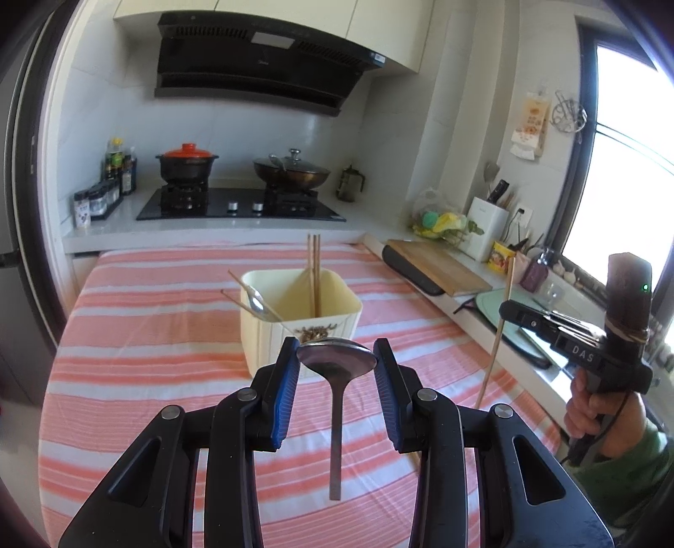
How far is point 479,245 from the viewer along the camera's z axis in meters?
0.950

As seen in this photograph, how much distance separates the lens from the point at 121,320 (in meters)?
0.359

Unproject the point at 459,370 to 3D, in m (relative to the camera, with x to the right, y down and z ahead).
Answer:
(0.256, 0.187, 0.467)

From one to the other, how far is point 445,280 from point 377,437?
1.528 ft

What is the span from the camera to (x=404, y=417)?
0.223ft

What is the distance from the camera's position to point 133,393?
0.859 feet

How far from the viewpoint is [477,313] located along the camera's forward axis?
0.558m

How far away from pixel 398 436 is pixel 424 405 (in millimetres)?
12

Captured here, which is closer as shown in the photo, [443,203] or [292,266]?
[292,266]

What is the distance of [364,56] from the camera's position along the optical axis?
0.742 m

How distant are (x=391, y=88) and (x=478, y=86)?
0.429 metres

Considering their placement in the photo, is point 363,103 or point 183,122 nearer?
point 183,122

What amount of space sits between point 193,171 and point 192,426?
934 millimetres

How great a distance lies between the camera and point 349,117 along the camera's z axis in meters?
1.213

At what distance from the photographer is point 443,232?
0.964 metres

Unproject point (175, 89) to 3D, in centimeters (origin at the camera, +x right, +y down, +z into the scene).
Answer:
(-65.5, -78.1, 70.3)

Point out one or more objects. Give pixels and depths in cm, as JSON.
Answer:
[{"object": "spoon", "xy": [335, 362], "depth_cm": 10.8}]

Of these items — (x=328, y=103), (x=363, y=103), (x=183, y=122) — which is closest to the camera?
(x=183, y=122)
